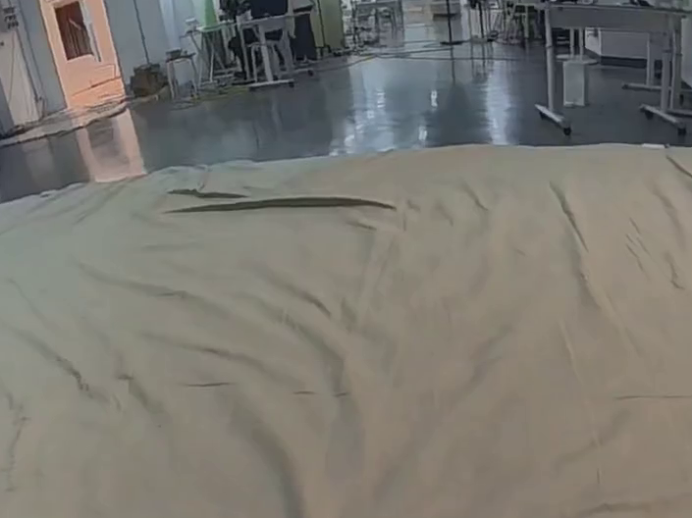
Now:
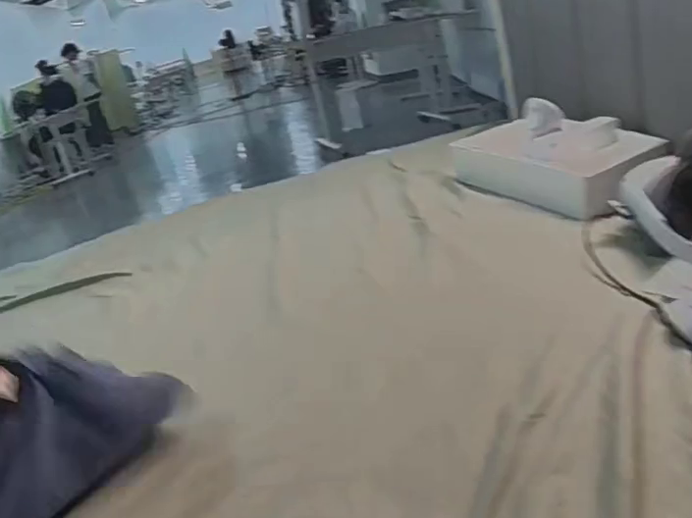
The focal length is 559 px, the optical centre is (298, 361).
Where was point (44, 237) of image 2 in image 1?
[230, 138]
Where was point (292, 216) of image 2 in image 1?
[581, 195]
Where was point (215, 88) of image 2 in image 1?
[421, 28]
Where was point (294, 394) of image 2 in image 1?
[637, 429]
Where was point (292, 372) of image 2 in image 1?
[630, 397]
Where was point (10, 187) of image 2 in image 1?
[203, 81]
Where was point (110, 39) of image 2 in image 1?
out of view
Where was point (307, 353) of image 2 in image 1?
[643, 377]
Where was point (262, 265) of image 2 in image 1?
[561, 244]
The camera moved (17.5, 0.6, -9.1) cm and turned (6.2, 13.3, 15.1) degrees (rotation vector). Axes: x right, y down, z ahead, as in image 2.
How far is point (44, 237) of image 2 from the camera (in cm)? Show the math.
In image 1: (230, 138)
Lens distortion: too large to triangulate
Depth ≈ 363.9 cm
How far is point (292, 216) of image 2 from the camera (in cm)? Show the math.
In image 1: (581, 195)
Lens distortion: too large to triangulate
Depth ≈ 91.6 cm
